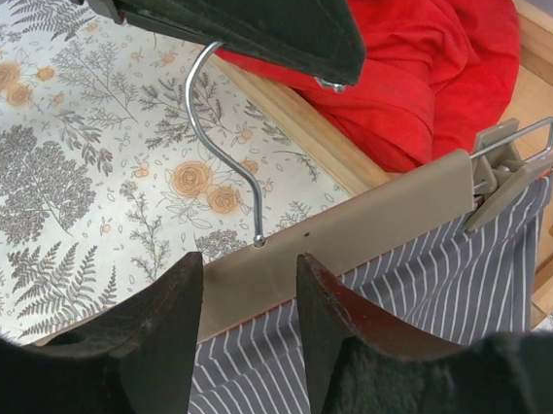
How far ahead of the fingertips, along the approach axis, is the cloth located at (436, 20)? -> 11.6 in
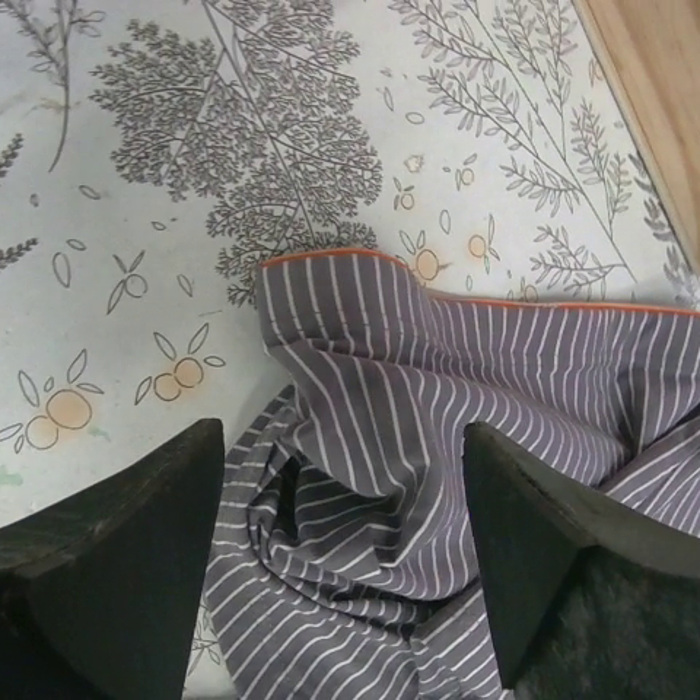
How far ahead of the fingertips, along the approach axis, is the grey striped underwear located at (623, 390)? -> 3.3 in
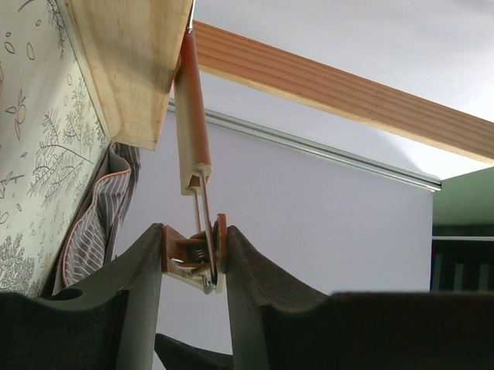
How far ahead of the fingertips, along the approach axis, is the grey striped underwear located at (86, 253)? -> 2.9 in
